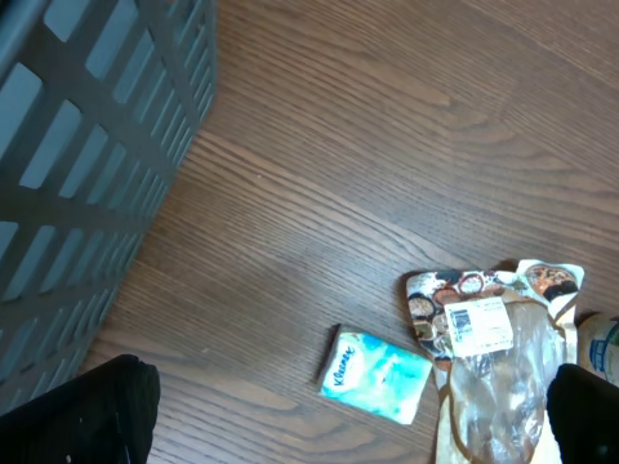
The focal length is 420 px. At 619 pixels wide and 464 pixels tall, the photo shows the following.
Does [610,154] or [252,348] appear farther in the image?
[610,154]

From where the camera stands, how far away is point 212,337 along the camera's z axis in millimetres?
329

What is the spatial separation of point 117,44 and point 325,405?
28.4 cm

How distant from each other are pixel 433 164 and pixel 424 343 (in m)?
0.149

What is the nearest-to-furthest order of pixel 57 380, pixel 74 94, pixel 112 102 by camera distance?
pixel 74 94
pixel 112 102
pixel 57 380

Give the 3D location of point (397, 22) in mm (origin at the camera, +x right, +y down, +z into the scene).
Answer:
(77, -182, 357)

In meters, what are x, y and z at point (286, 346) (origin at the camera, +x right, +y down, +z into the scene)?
(-0.017, 0.090, 0.332)

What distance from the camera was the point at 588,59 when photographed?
37.0 cm

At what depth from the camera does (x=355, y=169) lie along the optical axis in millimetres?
345

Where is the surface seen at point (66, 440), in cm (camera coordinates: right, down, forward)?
(-4.1, 3.5, 7.4)

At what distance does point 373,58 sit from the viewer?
35.3 centimetres

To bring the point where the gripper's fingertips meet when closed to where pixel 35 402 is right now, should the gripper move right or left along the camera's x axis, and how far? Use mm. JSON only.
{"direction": "left", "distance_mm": 53}

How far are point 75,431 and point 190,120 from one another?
24.6 cm

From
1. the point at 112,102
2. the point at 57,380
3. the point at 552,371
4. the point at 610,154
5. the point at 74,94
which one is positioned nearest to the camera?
the point at 74,94

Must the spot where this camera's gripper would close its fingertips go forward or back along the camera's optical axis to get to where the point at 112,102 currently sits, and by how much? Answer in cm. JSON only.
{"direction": "forward", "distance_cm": 6.6}

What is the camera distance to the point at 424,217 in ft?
1.138

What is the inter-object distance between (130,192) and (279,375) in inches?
7.04

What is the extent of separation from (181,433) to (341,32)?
0.344 m

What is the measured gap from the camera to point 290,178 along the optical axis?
34.1 cm

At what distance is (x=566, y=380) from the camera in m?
0.083

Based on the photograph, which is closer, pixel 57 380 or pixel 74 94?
pixel 74 94

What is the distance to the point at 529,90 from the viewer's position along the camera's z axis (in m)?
0.363

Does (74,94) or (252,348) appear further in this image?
(252,348)

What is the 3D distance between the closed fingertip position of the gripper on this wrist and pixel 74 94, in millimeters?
115

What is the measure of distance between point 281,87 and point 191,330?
20.5 centimetres

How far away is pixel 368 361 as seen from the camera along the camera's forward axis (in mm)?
306

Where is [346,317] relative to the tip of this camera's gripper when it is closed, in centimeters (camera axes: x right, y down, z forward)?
(2.2, 3.5, 24.2)
